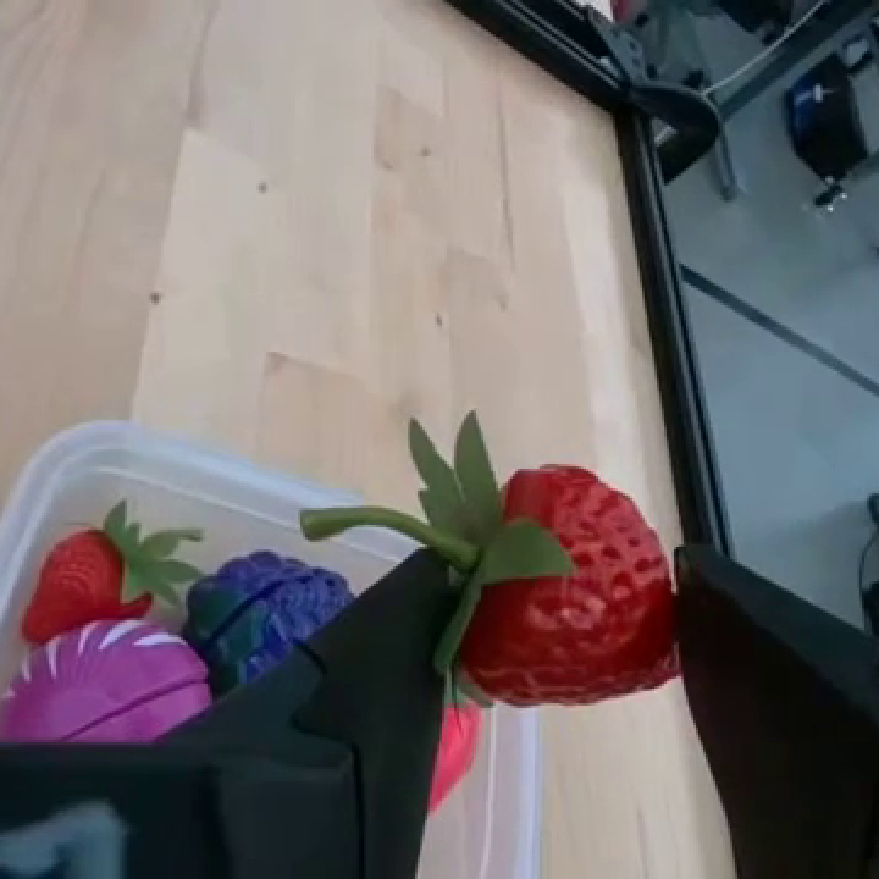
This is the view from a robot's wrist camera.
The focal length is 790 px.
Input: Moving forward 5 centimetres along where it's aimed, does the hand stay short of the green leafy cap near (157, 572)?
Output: yes
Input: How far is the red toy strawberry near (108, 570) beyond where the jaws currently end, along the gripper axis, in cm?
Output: 9.7 centimetres
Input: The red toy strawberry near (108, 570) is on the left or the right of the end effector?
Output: left
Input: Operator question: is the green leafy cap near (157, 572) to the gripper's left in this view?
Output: yes
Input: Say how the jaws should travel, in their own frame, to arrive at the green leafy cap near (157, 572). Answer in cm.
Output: 10.6 centimetres left / 5.9 centimetres down / 10.4 centimetres forward
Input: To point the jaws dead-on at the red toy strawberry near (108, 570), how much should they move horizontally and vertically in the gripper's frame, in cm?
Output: 11.6 centimetres left / 5.4 centimetres down
